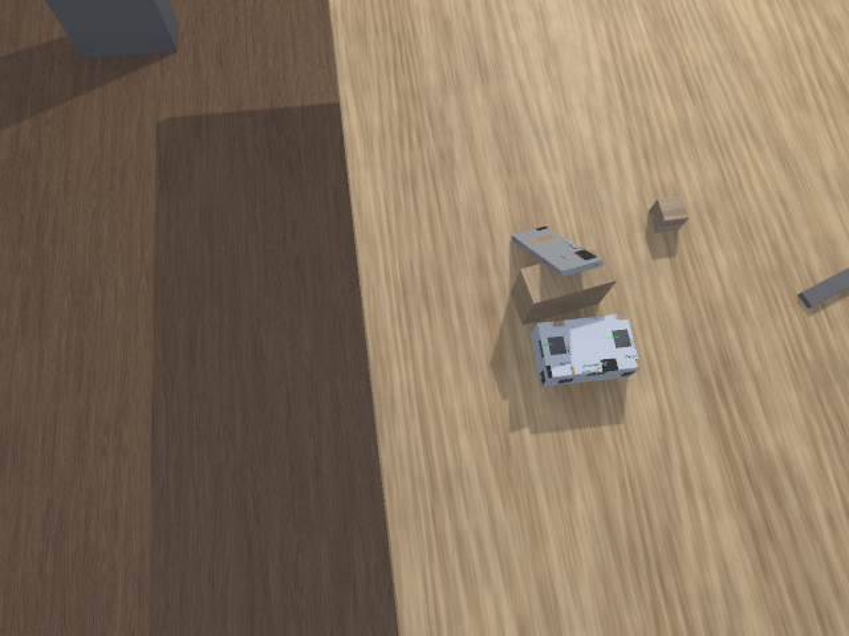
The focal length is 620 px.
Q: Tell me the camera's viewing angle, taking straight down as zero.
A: Roughly 21 degrees
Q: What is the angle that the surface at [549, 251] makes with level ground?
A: Roughly 46 degrees
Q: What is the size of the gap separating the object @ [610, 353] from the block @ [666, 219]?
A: Roughly 12.2 centimeters
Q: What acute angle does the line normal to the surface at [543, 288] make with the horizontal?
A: Roughly 90 degrees
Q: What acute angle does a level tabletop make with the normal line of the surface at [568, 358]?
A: Roughly 90 degrees
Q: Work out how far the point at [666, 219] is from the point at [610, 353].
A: Roughly 17.1 centimeters
